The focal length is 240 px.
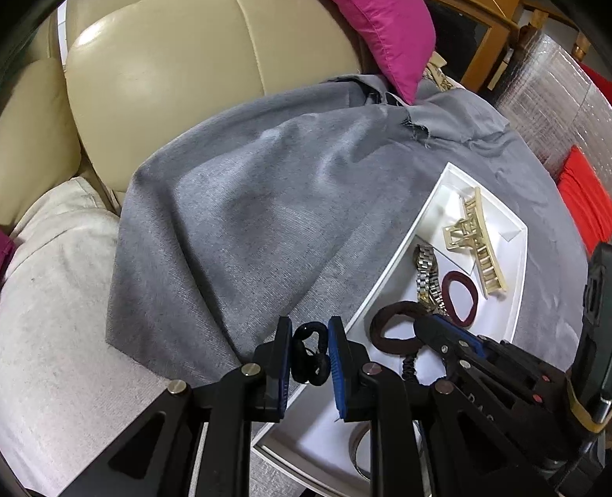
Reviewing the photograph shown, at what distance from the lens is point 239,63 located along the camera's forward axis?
22.2 centimetres

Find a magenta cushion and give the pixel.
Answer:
[381,37]

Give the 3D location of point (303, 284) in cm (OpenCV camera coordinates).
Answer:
(-0.2, 2.8, 18.6)

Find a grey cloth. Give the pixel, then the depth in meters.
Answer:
(237, 213), 0.207 meters

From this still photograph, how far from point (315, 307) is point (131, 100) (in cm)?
30.1

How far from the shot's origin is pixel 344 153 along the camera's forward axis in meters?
0.272

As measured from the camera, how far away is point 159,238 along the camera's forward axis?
17.6 cm

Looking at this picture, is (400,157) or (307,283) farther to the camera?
(400,157)

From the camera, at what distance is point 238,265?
0.622 feet

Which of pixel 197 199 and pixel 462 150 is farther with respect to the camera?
pixel 462 150

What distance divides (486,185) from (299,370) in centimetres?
40.9

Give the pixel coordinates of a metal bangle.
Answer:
[360,451]

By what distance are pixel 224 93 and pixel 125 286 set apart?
0.769 ft

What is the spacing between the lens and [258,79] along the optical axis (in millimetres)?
246

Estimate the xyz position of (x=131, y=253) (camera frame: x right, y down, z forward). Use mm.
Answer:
(-157, 2, 175)

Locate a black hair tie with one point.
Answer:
(309, 360)

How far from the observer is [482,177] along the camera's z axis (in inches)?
13.04

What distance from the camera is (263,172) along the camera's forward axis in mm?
229

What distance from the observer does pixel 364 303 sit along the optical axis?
0.152 metres

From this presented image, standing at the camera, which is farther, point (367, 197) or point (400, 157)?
point (400, 157)

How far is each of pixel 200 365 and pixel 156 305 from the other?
60mm
